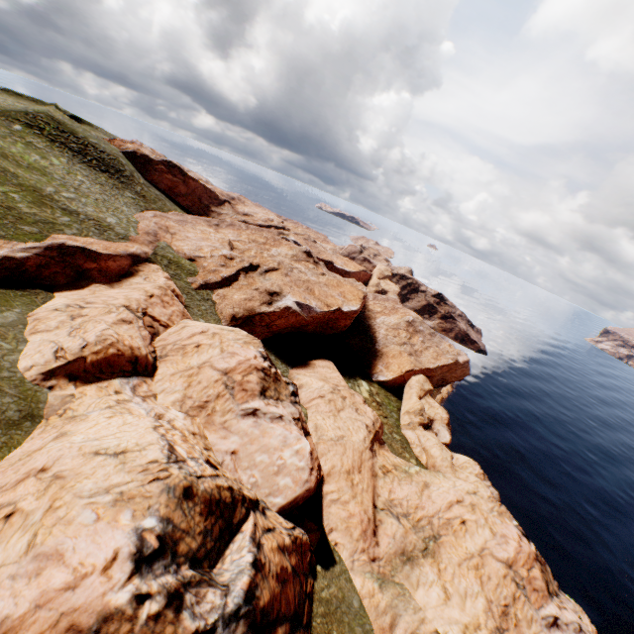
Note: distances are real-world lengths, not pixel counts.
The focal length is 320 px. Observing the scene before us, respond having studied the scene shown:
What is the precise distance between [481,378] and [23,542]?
81951 mm

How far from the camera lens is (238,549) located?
1302 centimetres

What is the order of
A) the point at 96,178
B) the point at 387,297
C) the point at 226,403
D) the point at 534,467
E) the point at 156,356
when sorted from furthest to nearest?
1. the point at 387,297
2. the point at 534,467
3. the point at 96,178
4. the point at 156,356
5. the point at 226,403

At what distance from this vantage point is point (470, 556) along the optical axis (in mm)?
23844

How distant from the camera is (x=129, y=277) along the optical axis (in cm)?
3266

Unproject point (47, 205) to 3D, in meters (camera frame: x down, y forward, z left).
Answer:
(-11.88, 33.78, 28.77)

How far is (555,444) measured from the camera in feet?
201

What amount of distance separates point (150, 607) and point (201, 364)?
54.0 ft

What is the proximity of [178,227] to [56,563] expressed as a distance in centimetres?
4946

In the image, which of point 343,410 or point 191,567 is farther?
point 343,410

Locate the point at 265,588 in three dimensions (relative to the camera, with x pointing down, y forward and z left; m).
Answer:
(10.37, 12.09, 1.95)

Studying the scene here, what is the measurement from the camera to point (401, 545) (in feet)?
78.2

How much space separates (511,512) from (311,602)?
118 ft

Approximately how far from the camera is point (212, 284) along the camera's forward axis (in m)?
42.5

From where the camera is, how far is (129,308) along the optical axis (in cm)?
2566

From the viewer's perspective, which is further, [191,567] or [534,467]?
[534,467]

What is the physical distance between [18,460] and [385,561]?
2300cm

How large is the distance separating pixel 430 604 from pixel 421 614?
9.47ft

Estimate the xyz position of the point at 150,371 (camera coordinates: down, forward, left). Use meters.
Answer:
(3.99, 23.03, 12.13)

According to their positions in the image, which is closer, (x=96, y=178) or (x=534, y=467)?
(x=96, y=178)

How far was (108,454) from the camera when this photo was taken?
41.6ft

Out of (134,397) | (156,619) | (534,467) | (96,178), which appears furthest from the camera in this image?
(534,467)

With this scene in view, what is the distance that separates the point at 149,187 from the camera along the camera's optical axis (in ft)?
200
